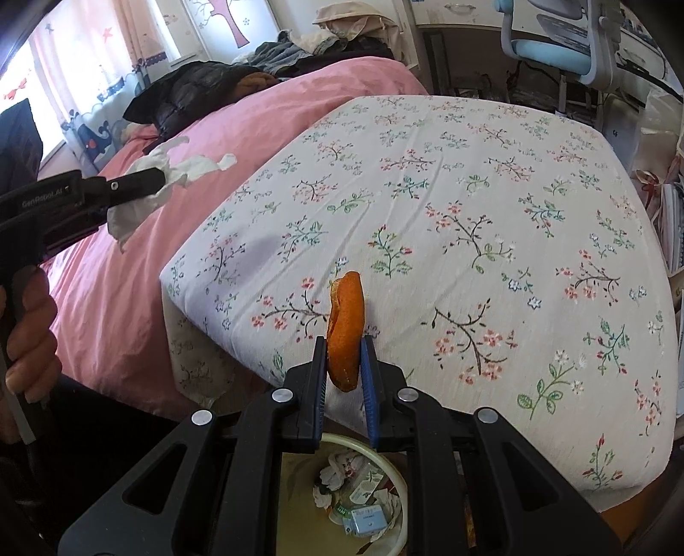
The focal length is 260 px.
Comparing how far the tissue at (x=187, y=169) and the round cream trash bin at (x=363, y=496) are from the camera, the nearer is the tissue.
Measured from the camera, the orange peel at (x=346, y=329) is twelve centimetres away.
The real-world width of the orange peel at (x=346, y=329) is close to two centimetres.
